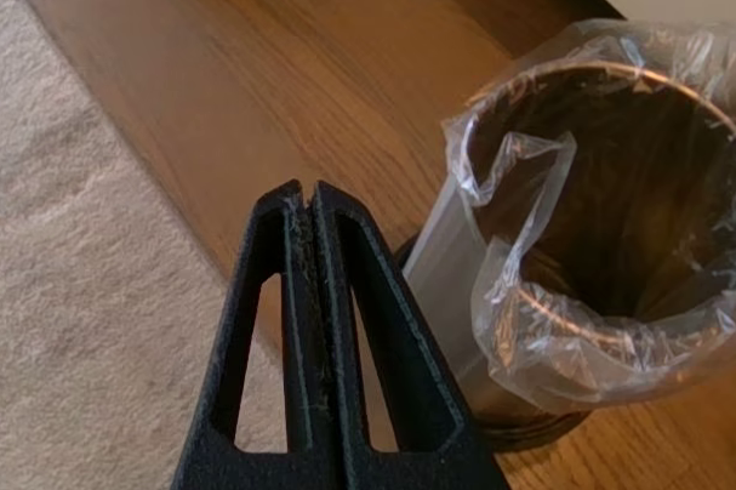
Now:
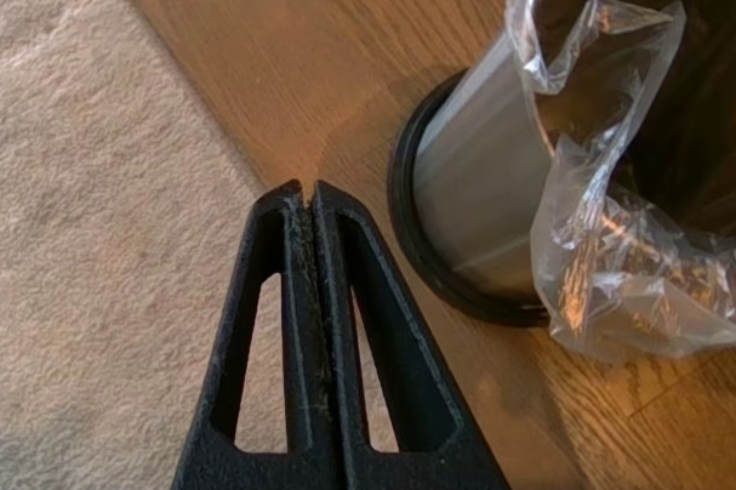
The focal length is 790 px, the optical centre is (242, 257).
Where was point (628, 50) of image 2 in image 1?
[540, 175]
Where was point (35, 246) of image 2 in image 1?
[53, 375]
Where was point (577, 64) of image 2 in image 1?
[502, 184]
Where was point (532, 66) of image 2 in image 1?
[467, 184]
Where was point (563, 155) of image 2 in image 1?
[494, 248]
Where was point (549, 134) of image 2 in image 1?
[484, 235]
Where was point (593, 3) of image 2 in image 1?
[508, 137]
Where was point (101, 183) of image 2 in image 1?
[115, 320]
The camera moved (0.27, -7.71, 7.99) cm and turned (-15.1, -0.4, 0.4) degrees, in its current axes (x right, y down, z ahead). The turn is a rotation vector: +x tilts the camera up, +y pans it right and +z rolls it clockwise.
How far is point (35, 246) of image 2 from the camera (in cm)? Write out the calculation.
In image 1: (53, 375)
Lens distortion: small
Corrected for the turn = (53, 375) rotated by (15.1, 0.4, -0.4) degrees = (60, 167)
Shift in y = 167 - 246 = -79 px
Pixels from centre = 167 - 257 = -90 px
Depth = (focal length × move down - pixels from centre × move ahead) / shift = (790 × (-7.71) - (-90) × 7.99) / (-79) = (-6090.9 - (-719.1)) / (-79) = -5371.8 / (-79) = 68.0 cm
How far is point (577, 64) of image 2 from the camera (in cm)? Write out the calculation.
In image 1: (502, 184)
Lens distortion: small
Corrected for the turn = (502, 184) rotated by (15.1, 0.4, -0.4) degrees = (523, -39)
Shift in y = -39 - 64 = -103 px
Pixels from centre = -39 - 257 = -296 px
Depth = (focal length × move down - pixels from centre × move ahead) / shift = (790 × (-7.71) - (-296) × 7.99) / (-103) = (-6090.9 - (-2365.04)) / (-103) = -3725.86 / (-103) = 36.2 cm
